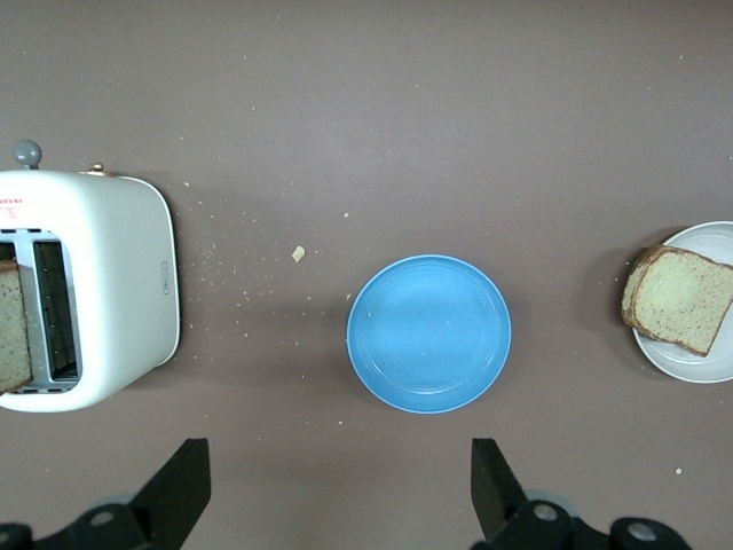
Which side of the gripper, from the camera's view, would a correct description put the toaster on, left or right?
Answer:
left
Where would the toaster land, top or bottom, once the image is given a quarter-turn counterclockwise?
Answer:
bottom
